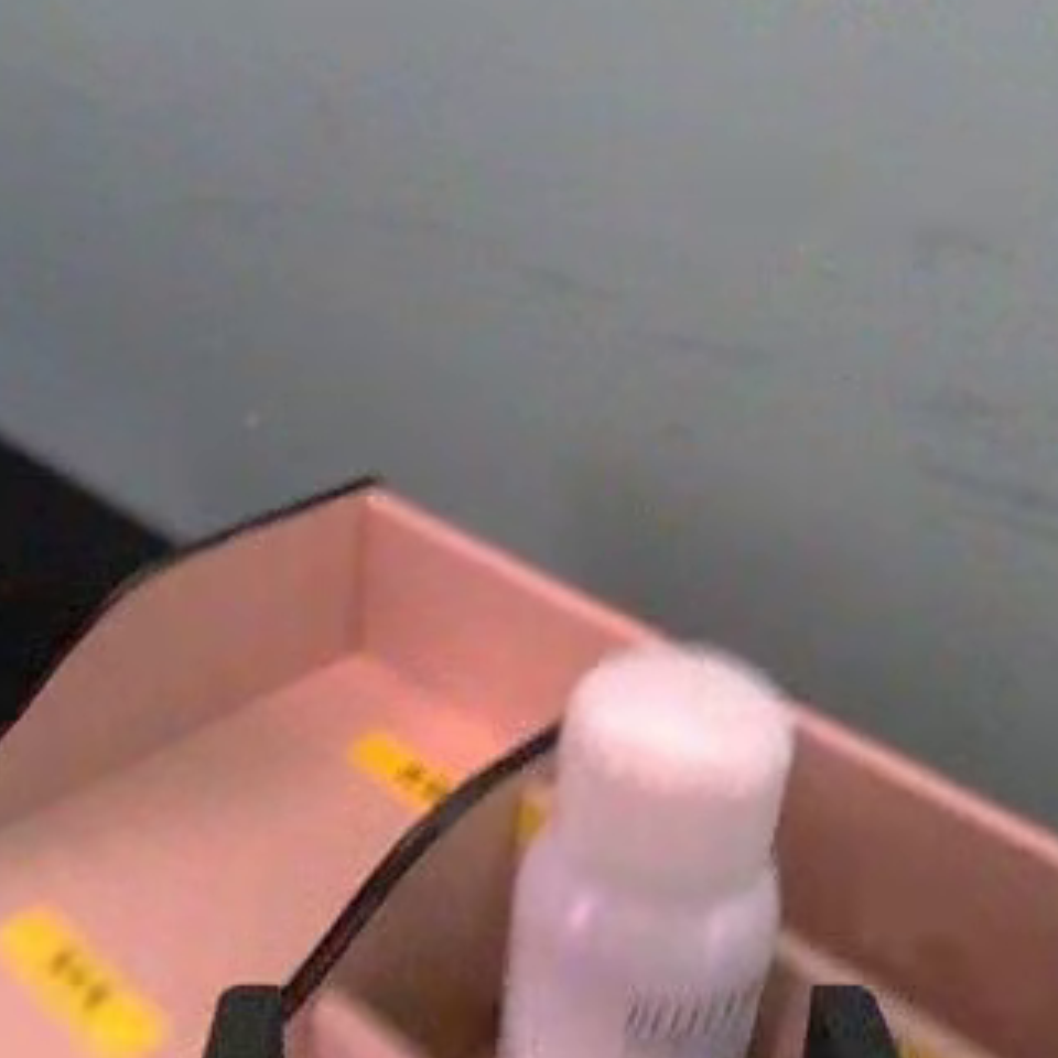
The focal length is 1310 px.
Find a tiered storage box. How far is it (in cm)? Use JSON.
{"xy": [180, 795], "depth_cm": 33.6}
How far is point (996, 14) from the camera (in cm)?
29.9
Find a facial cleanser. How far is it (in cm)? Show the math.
Location: (643, 930)
Edges: (509, 907), (773, 951)
Apparent span = sqrt((773 - 509)^2 + (951 - 907)^2) = 268 px
Physical span: about 4.3 cm
Distance from the camera = focal length * physical span / apparent span = 1310 * 4.3 / 268 = 21.0 cm
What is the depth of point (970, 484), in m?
0.35
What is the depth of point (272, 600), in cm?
36.1
